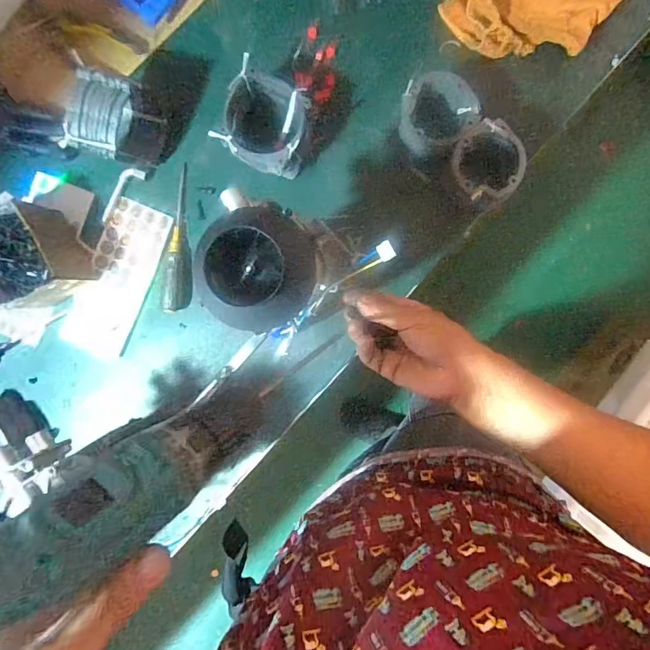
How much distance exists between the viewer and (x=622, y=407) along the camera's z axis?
784 millimetres

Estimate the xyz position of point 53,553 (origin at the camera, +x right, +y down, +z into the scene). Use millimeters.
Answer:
(-119, 101, 217)

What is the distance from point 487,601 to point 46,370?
31.16 inches

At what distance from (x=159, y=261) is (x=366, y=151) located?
371 millimetres

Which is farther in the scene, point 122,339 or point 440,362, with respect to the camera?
point 122,339

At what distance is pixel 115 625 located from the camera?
0.259 metres

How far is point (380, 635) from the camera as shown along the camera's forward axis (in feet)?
0.746

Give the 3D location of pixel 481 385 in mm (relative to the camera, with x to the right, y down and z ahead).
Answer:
(146, 55, 396)

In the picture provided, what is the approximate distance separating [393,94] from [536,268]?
1.028m

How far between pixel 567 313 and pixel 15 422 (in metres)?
1.526

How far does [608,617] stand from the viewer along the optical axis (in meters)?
0.188

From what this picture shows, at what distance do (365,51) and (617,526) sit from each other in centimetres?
69.7

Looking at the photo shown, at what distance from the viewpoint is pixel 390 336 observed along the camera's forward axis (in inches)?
17.87

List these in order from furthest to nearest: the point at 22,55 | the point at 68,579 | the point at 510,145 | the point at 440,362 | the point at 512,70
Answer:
the point at 22,55 → the point at 512,70 → the point at 510,145 → the point at 440,362 → the point at 68,579

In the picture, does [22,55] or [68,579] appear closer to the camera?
[68,579]

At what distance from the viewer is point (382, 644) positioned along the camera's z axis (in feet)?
0.729

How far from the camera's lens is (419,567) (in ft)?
0.844

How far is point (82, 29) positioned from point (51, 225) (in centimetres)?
30.5

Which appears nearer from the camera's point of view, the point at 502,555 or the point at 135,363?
the point at 502,555

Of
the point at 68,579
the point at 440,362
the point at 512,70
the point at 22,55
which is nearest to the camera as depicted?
the point at 68,579

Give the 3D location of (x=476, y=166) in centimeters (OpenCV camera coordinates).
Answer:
(21.2, -22.0, 58.9)

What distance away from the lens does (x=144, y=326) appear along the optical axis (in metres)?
0.757

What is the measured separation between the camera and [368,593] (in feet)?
0.975
